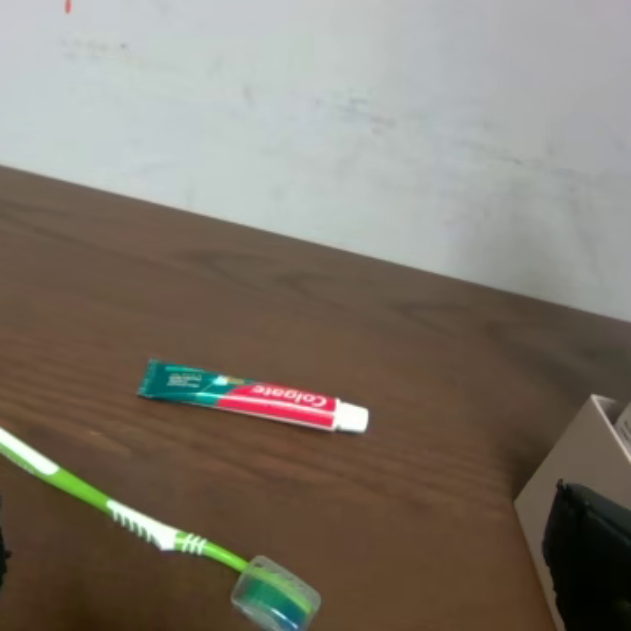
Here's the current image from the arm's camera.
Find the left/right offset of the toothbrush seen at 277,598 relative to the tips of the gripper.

Right 0.7 cm

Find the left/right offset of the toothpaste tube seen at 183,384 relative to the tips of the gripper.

Left 5.1 cm

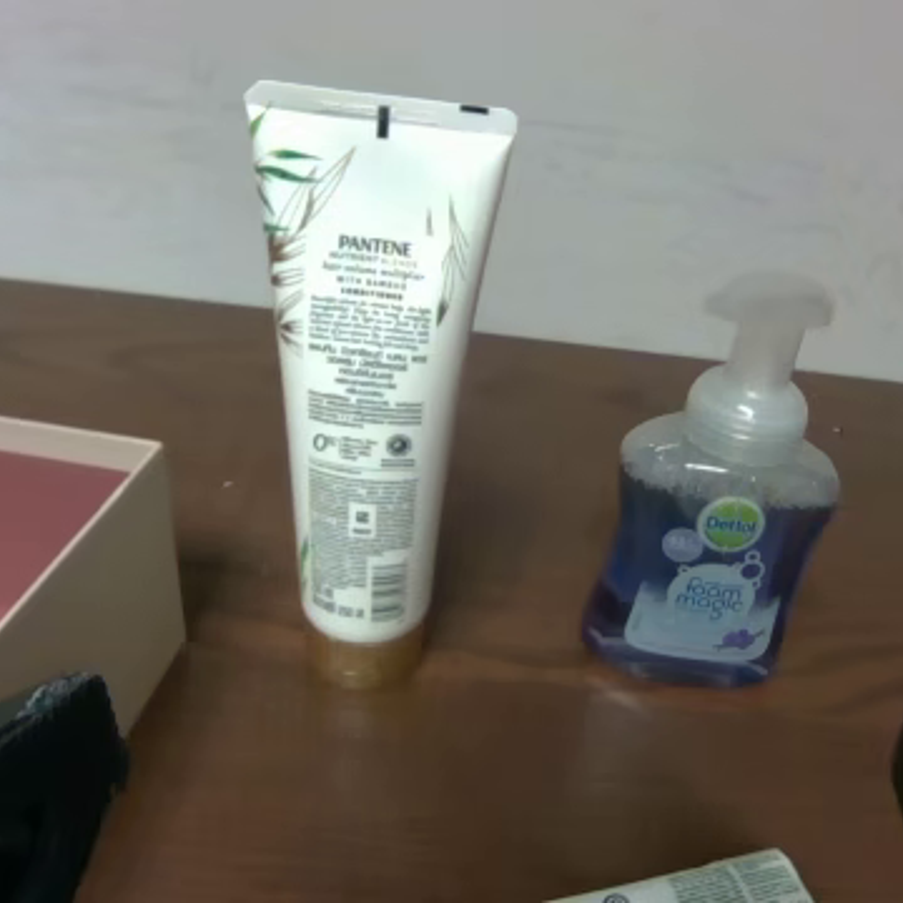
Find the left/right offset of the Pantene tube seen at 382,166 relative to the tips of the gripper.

Left 3.3 cm

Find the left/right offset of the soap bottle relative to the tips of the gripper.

Right 8.0 cm

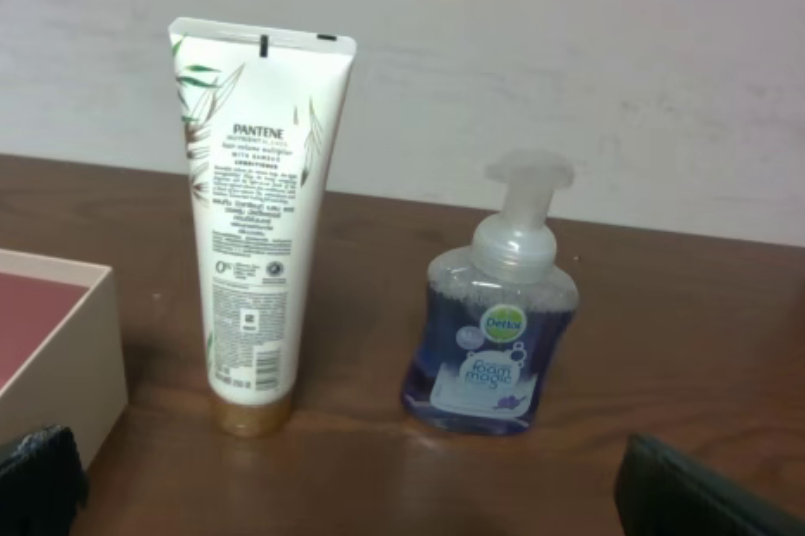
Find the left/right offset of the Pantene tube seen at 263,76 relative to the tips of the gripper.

Left 3.3 cm

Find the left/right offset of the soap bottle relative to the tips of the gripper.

Right 8.0 cm

